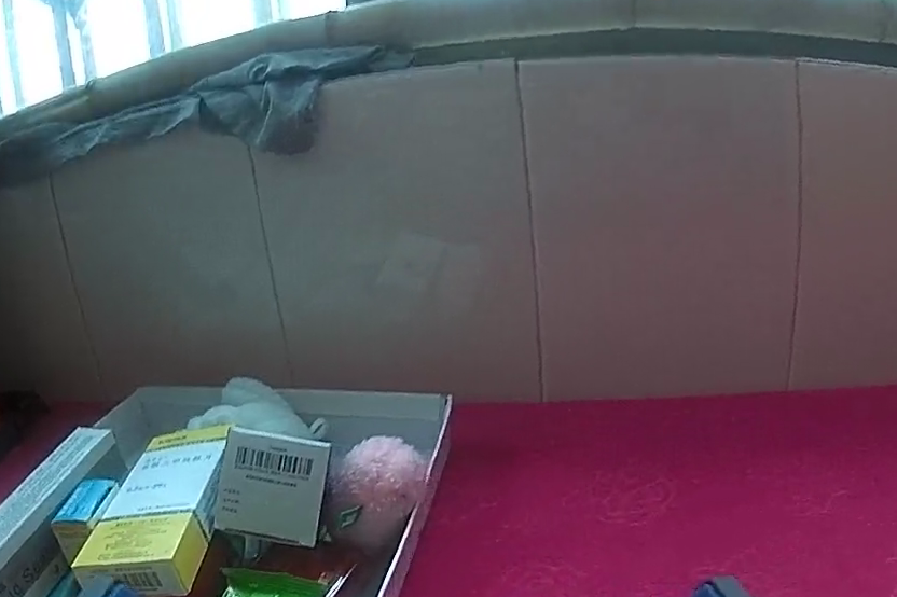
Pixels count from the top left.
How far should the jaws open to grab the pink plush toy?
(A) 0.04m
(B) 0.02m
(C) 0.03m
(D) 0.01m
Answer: (A) 0.04m
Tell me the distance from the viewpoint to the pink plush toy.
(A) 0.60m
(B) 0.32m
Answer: (B) 0.32m
